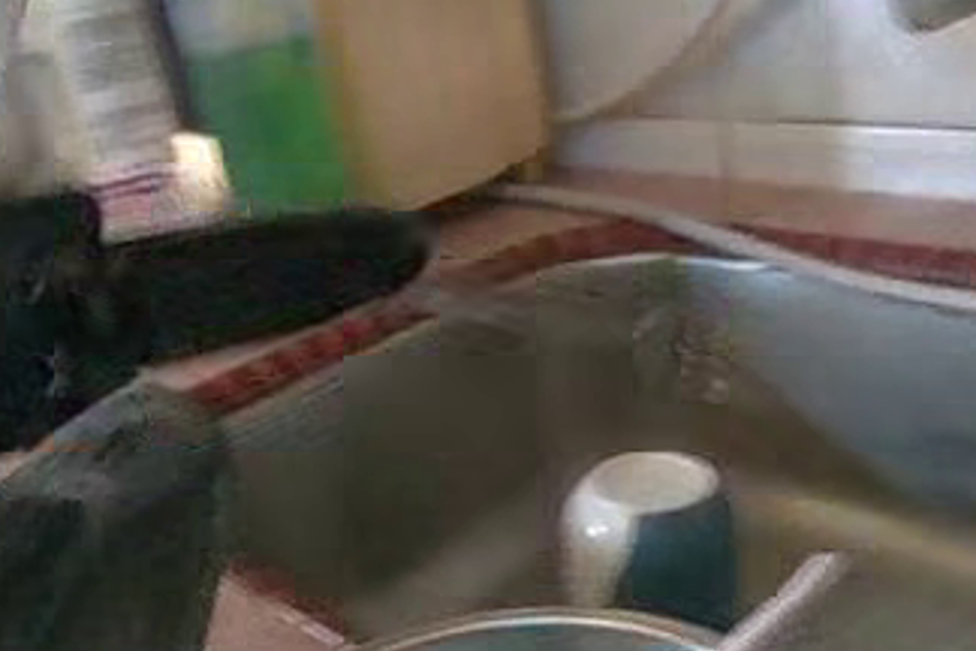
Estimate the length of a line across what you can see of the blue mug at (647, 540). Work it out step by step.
Physical size ≈ 7.8 cm
Edge pixels: (561, 540), (733, 540)
Size in the image = 733 - 561 = 172 px
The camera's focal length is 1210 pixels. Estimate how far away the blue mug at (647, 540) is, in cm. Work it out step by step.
Depth = focal length × physical size / size in the image = 1210 × 7.8 / 172 = 54.9 cm
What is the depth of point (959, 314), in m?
0.516
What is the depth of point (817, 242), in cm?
59.0
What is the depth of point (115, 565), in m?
0.076
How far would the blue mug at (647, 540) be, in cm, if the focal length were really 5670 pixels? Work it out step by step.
Depth = focal length × physical size / size in the image = 5670 × 7.8 / 172 = 257.1 cm
